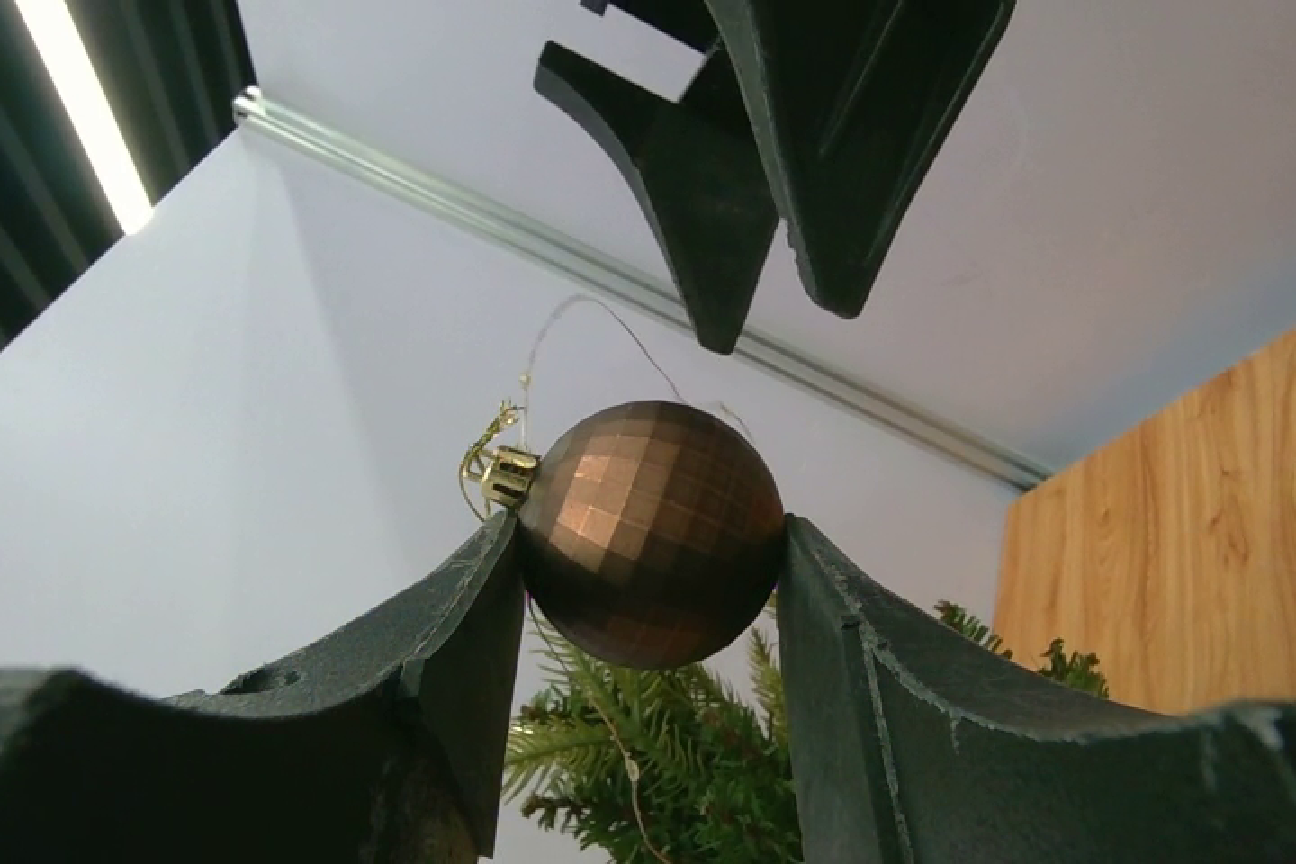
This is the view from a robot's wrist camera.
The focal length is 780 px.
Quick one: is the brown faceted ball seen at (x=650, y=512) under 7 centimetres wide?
yes

